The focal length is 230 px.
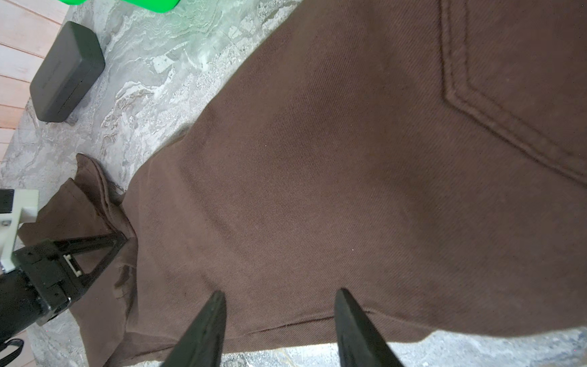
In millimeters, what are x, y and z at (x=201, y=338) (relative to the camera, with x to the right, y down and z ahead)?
(-28, 43, 68)

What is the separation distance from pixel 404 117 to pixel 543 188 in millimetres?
60

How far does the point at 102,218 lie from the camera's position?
30.4 cm

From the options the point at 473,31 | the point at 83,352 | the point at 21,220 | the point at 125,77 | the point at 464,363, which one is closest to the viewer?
the point at 473,31

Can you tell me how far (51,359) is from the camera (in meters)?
0.456

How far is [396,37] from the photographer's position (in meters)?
0.114

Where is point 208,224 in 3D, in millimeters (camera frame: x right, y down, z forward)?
(-78, 35, 204)

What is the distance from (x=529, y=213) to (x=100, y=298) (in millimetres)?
457

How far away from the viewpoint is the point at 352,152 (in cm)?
14.1

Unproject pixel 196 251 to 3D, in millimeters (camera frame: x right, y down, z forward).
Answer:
(-98, 63, 224)

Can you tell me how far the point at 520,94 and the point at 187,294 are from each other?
291 mm

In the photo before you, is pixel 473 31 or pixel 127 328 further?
pixel 127 328

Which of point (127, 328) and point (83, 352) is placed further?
point (83, 352)

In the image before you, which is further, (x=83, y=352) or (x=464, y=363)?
(x=83, y=352)

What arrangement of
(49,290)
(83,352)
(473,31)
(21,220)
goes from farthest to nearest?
1. (83,352)
2. (21,220)
3. (49,290)
4. (473,31)

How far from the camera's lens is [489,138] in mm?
104

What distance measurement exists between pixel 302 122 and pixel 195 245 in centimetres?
15.8

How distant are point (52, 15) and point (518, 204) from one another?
62.6 cm

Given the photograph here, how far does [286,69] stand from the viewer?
149 millimetres

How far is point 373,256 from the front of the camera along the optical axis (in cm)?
15.2

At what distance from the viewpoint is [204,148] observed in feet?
0.627

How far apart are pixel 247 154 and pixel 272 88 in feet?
0.160

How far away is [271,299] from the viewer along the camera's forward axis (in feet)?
0.679
